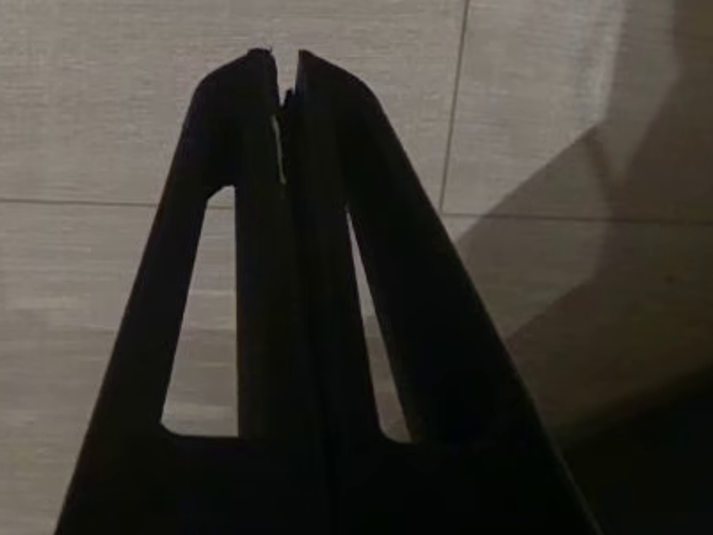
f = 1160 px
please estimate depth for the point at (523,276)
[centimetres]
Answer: 50.4
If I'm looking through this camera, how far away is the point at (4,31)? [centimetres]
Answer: 42.3
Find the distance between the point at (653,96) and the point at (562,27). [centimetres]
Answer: 4.8
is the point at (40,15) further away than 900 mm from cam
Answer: no
